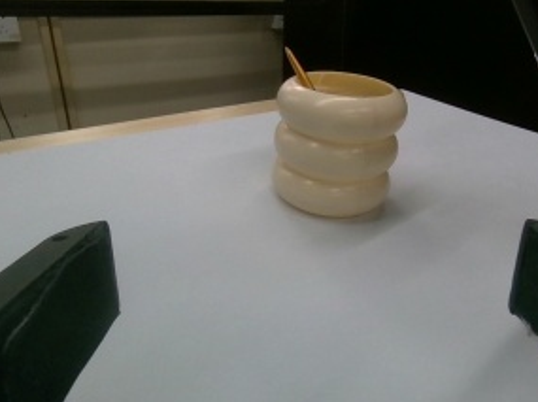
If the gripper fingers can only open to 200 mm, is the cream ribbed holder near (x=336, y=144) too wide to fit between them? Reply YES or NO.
NO

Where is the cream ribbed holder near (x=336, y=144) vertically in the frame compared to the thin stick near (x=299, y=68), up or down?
Down

